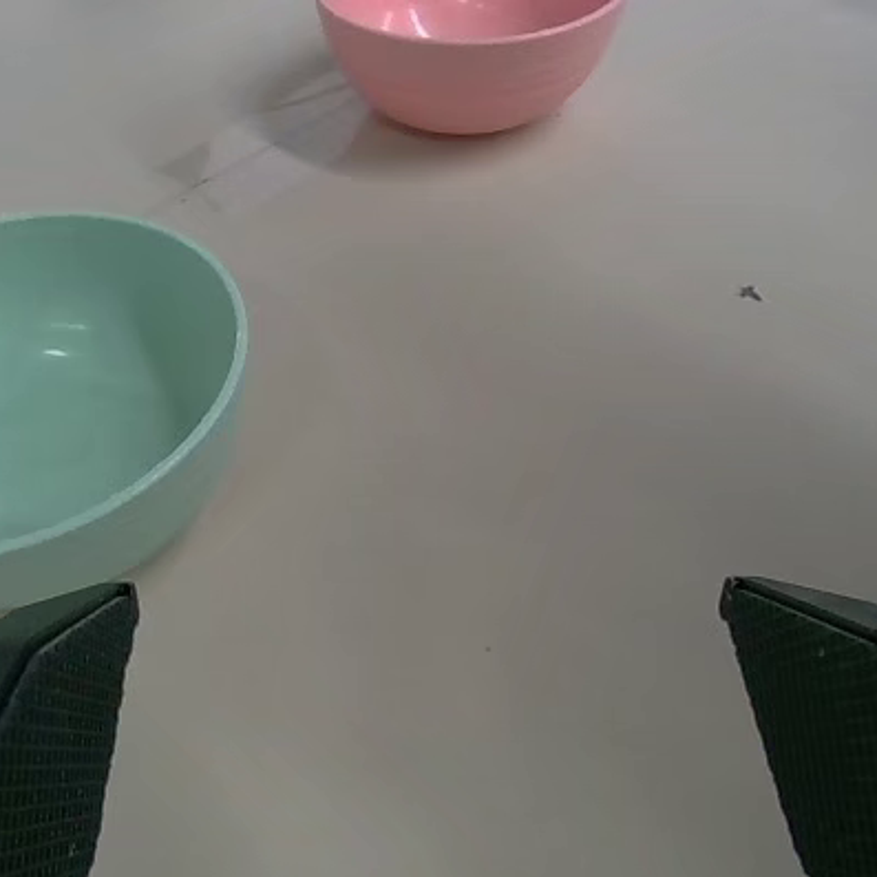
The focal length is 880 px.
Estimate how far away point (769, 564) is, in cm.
23.7
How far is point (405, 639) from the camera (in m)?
0.231
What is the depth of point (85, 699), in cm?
8.5
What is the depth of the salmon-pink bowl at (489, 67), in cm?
36.0
